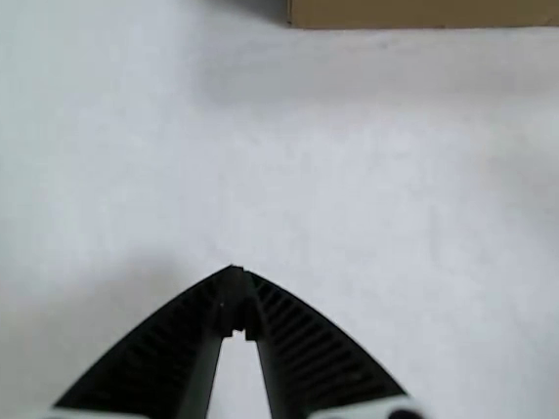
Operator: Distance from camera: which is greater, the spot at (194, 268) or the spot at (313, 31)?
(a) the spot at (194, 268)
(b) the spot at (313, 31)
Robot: (b) the spot at (313, 31)
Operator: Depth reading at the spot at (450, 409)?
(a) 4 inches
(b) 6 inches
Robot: (b) 6 inches
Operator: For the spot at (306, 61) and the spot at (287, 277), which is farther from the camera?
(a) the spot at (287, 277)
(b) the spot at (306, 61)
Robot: (b) the spot at (306, 61)
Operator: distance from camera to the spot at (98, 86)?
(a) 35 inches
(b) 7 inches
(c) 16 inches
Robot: (b) 7 inches
